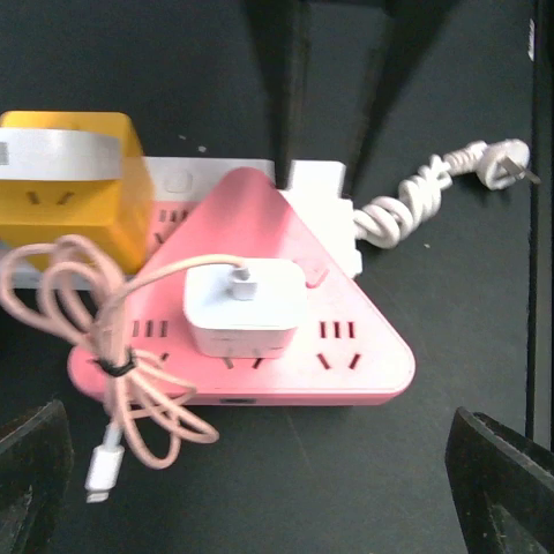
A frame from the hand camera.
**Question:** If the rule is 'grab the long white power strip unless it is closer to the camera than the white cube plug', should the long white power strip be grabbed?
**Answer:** yes

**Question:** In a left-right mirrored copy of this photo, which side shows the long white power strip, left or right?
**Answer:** right

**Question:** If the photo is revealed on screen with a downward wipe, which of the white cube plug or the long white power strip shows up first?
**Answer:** the long white power strip

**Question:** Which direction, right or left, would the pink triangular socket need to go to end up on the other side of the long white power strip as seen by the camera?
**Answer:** left

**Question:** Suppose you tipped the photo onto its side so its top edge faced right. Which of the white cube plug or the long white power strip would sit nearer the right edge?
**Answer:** the long white power strip

